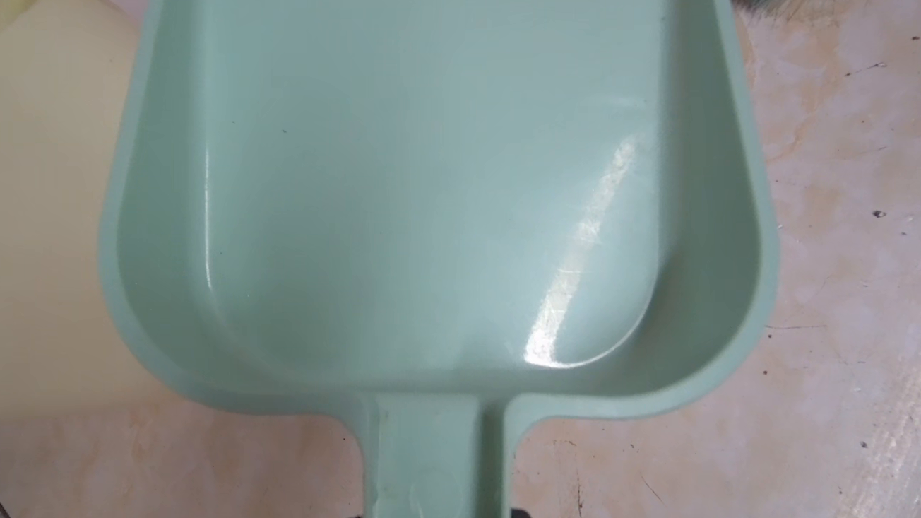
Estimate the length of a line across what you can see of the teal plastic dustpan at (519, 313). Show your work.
Actual size ≈ 12.6 cm
Endpoints: (108, 303), (764, 320)
Size in the image = √((764 - 108)² + (320 - 303)²) = 656 px
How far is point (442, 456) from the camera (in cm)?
8.0
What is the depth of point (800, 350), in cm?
24.1
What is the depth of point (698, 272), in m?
0.110
